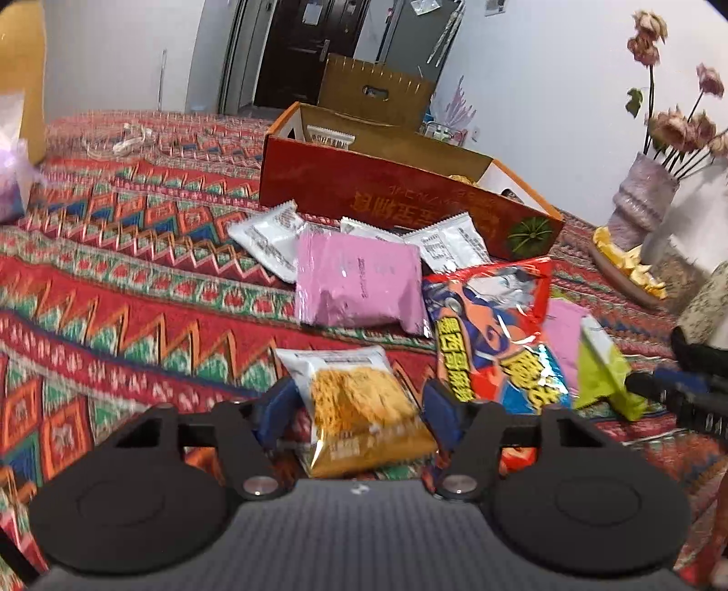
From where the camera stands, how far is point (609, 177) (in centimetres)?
76.5

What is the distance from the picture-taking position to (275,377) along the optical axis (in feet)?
0.554

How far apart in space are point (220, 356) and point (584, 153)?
3.929 feet

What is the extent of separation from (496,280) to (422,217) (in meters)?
0.131

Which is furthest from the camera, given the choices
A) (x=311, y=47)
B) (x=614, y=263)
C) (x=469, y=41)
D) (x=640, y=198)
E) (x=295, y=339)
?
(x=311, y=47)

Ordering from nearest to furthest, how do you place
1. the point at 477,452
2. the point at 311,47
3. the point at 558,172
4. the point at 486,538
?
the point at 486,538
the point at 477,452
the point at 558,172
the point at 311,47

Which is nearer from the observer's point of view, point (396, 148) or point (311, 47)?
point (396, 148)

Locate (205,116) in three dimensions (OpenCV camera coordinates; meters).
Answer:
(-0.293, -0.350, 0.521)

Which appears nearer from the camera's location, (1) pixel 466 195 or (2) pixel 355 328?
(2) pixel 355 328

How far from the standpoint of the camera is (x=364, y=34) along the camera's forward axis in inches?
134.00

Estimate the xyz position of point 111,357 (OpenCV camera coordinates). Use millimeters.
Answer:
(-132, 29, 143)

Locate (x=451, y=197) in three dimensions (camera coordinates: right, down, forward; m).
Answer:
(0.084, -0.099, 0.301)

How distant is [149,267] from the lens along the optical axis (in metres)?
0.199

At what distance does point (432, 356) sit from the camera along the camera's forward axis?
8.30 inches

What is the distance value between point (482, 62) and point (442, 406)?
2.296 metres

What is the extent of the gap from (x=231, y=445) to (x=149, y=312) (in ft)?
0.462

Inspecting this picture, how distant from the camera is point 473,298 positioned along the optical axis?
204 mm

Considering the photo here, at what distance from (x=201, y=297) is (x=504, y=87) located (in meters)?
1.837

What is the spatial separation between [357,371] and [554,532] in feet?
0.378

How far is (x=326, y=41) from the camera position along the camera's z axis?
3.447 metres

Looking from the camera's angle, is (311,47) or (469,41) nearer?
(469,41)

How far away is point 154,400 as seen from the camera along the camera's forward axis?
0.446ft

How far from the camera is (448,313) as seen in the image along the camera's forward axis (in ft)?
0.662
